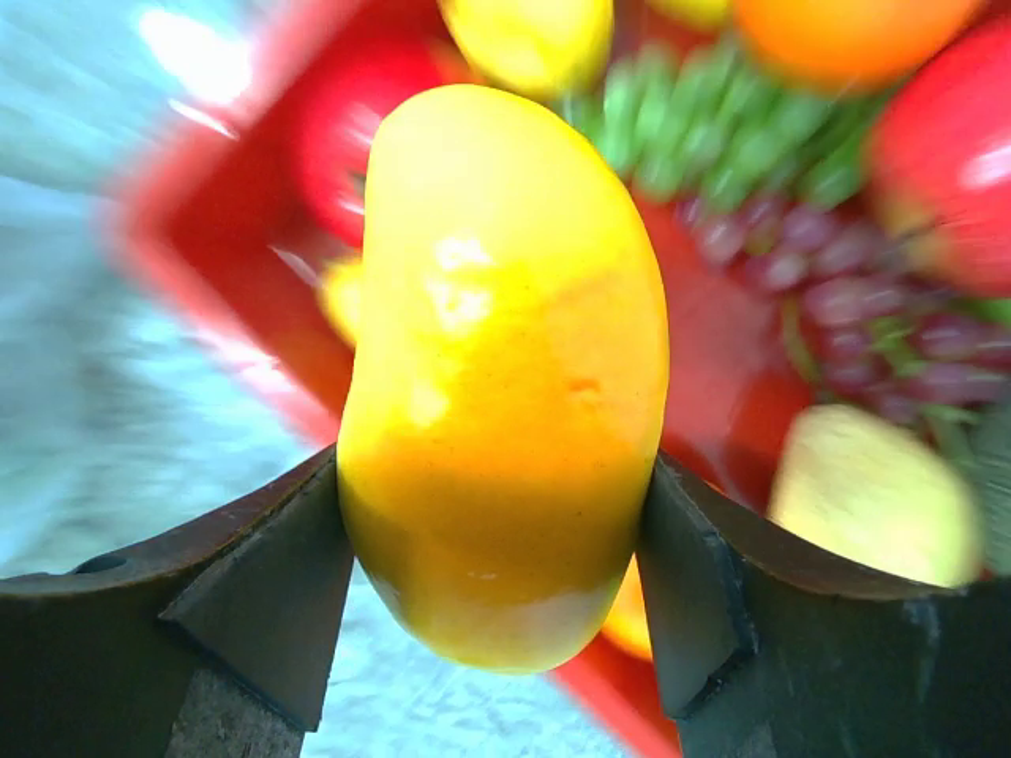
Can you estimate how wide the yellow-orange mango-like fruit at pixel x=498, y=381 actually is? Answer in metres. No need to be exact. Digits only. 0.06
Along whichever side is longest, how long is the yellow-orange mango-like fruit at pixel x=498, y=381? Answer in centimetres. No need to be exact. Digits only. 11
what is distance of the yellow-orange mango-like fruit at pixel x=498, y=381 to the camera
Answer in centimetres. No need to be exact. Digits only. 10
